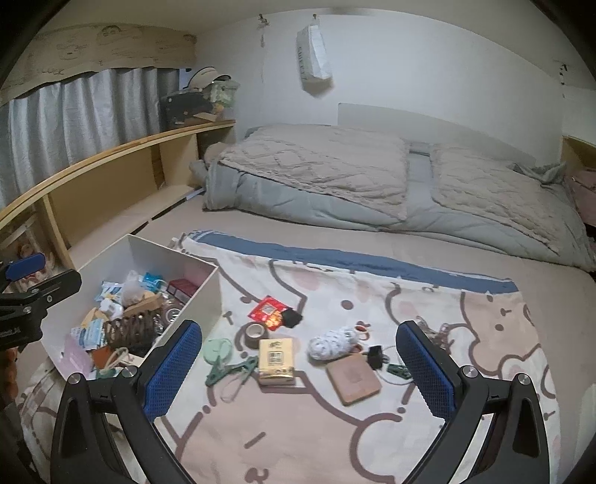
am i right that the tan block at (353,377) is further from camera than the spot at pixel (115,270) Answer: no
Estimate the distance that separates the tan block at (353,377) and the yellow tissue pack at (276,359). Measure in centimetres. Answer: about 11.7 cm
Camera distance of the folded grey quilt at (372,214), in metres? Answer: about 0.710 m
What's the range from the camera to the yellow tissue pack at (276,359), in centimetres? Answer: about 31.9 cm
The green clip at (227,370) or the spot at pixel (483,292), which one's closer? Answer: the green clip at (227,370)
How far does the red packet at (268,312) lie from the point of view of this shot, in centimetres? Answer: about 42.8 cm
